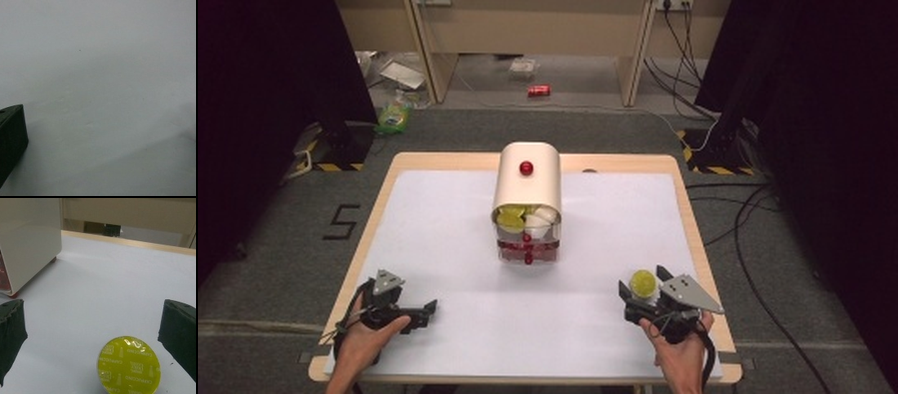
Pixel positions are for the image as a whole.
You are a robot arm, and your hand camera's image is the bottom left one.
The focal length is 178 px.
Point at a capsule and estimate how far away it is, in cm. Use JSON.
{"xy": [129, 365], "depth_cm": 14.9}
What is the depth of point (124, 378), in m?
0.14
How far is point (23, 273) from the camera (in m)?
0.26
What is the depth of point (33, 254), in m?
0.27
